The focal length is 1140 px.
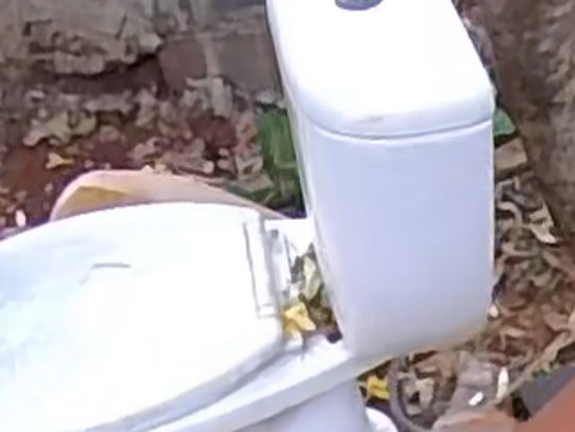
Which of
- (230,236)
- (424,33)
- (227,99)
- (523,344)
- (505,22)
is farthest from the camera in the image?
(227,99)

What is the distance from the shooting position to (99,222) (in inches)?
54.51

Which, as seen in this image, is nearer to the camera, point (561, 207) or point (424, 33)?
point (424, 33)

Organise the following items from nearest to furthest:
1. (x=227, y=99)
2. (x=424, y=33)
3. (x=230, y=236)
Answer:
1. (x=424, y=33)
2. (x=230, y=236)
3. (x=227, y=99)

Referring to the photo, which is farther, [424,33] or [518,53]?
[518,53]

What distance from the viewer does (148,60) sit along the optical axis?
233.6 cm

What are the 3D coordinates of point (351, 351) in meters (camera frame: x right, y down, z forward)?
(0.068, 0.143, 1.214)

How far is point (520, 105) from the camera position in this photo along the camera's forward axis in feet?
4.300

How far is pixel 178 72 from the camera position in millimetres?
2332

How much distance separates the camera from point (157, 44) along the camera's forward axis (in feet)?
7.604

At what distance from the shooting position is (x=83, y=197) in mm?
1439

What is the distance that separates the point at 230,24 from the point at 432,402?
0.966m

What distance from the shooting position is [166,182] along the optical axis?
1489mm

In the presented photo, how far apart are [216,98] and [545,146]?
108.7cm

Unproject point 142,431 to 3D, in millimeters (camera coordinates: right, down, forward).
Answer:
(-138, 211, 1178)

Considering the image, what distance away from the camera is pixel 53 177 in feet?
7.695

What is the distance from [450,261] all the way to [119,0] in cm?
130.6

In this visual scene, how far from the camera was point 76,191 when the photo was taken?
144.3 centimetres

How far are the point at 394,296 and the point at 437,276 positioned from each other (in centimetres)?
5.1

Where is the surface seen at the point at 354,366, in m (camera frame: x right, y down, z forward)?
(0.073, 0.160, 1.227)

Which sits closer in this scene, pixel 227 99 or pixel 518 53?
pixel 518 53

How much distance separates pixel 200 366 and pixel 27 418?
168 millimetres

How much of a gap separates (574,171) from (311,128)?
0.560 meters
